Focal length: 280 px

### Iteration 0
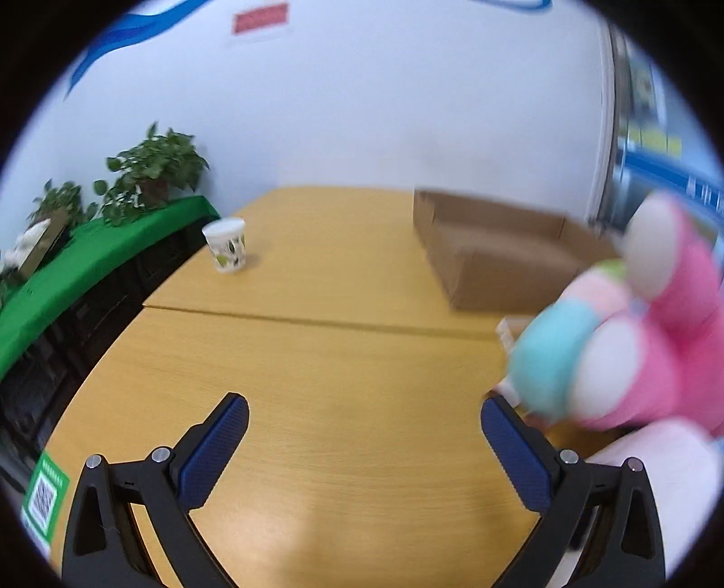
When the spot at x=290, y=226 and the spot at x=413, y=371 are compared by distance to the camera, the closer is the spot at x=413, y=371.
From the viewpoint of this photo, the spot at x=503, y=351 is 0.30 m away.

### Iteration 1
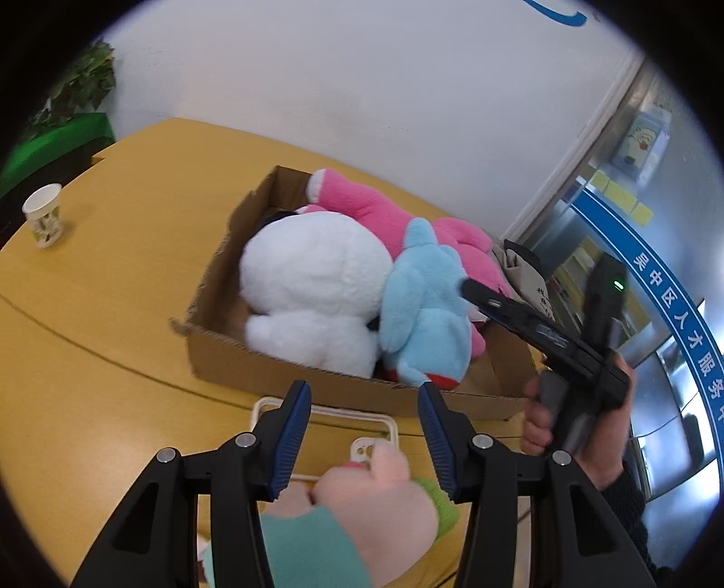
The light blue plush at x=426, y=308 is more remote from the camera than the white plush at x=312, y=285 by 0.04 m.

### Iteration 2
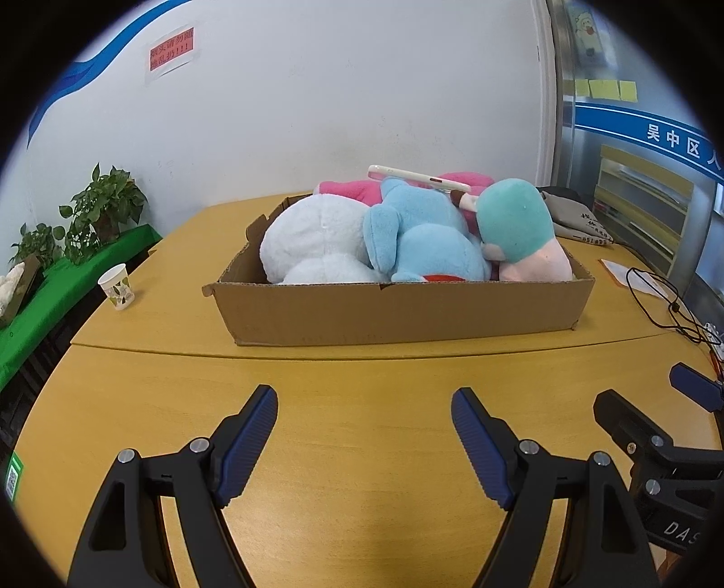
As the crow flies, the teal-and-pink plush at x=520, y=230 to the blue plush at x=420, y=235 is 0.11 m.
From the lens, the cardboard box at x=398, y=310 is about 0.27 m away.
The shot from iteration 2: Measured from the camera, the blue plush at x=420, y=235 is 0.28 m away.
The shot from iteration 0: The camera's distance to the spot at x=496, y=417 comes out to 0.10 m.
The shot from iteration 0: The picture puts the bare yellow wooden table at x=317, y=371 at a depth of 0.28 m.
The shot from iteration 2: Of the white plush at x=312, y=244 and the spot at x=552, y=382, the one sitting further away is the white plush at x=312, y=244.
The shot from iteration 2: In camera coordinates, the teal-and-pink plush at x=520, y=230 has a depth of 0.26 m.
